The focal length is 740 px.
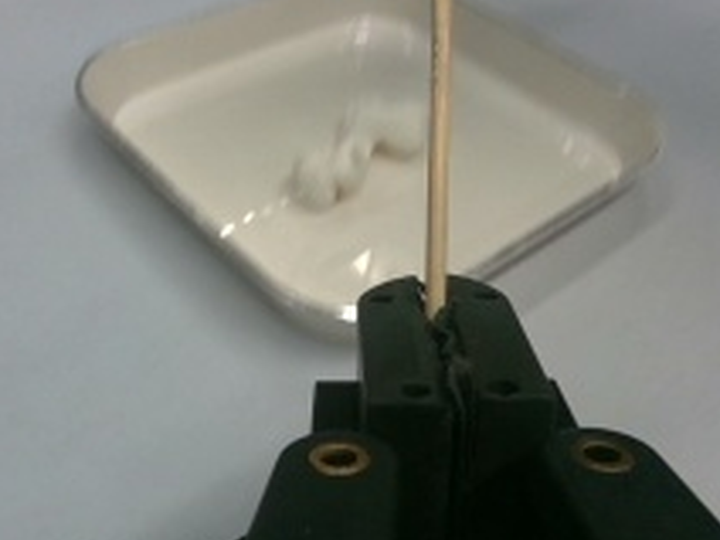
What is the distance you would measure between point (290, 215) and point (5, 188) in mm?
90

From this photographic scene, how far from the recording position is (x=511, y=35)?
11.02 inches

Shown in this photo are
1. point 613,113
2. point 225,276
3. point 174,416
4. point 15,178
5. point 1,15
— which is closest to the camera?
point 174,416

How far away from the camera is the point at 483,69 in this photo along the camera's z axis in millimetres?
289

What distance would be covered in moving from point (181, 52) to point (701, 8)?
0.240 m

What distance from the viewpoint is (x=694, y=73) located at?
0.307 meters

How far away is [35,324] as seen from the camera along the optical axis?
19.4 cm

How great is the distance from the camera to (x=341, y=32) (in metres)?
0.305

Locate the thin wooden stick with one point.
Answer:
(436, 96)

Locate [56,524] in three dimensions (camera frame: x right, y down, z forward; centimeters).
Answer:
(-6.6, 5.5, 15.6)

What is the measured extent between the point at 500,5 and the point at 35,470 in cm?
27.5

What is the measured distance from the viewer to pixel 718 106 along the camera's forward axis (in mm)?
290

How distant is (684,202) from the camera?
247 mm

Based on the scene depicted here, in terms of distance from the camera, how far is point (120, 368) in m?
0.186

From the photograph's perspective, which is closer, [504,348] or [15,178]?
[504,348]

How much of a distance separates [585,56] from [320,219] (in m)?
0.154

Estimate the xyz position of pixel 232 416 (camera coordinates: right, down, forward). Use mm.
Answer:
(-31, 36, 178)

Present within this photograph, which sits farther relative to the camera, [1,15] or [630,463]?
[1,15]
